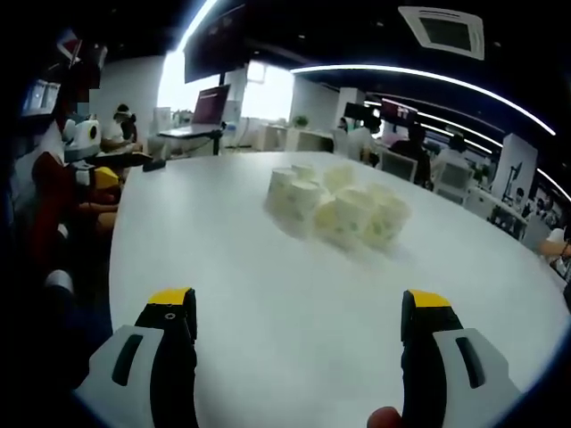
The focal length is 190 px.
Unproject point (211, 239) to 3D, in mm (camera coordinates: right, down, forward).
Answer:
(-133, 50, 273)

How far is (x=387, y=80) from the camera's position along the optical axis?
376.3cm

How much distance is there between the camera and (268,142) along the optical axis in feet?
14.512

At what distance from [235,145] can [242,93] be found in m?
1.371

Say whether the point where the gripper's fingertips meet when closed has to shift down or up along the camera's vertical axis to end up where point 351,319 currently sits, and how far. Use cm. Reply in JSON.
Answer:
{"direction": "down", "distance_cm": 7.2}

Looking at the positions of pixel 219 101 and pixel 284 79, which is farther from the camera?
pixel 284 79

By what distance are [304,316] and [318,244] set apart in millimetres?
140

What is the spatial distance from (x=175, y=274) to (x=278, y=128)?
4516mm

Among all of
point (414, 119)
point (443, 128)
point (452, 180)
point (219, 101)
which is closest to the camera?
point (219, 101)

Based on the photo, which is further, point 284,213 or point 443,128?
point 443,128

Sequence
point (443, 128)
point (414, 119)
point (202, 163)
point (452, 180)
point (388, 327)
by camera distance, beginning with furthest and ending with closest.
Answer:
point (443, 128) → point (414, 119) → point (452, 180) → point (202, 163) → point (388, 327)

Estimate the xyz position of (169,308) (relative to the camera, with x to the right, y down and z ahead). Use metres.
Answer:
(-0.065, 0.052, 0.069)

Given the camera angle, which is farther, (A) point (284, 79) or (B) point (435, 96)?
(A) point (284, 79)

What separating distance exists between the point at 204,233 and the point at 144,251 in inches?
4.27

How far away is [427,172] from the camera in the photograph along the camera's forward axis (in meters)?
1.738

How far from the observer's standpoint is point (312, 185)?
1.048 feet

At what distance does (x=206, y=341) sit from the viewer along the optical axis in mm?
131

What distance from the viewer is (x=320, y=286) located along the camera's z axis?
224mm

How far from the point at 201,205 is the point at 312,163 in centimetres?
60.6

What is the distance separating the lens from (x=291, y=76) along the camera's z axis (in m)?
4.472

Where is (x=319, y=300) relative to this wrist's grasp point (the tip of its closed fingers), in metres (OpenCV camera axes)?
(0.016, 0.055, 0.075)

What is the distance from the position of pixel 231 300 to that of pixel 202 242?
11.6 centimetres

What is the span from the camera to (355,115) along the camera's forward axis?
363.6 centimetres

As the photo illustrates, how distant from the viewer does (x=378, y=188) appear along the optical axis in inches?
15.07

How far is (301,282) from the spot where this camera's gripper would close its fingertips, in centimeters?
10.7

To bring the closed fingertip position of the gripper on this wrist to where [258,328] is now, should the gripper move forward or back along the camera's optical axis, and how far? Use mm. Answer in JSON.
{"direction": "forward", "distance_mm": 31}

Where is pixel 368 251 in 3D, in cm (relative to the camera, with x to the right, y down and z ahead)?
(12.2, 7.7, 30.4)
